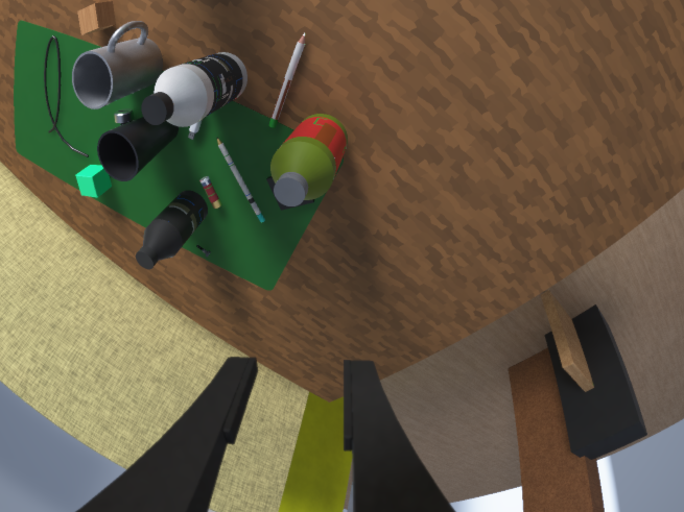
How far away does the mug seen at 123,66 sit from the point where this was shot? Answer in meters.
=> 0.319 meters.
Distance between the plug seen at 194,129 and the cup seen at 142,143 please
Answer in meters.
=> 0.088 meters.
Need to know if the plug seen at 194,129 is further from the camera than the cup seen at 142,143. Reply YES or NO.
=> YES.
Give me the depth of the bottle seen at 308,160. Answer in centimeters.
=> 33.0 centimeters.
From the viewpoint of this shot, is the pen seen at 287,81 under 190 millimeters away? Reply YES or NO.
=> NO.
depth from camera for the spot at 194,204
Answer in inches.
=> 19.7 inches.
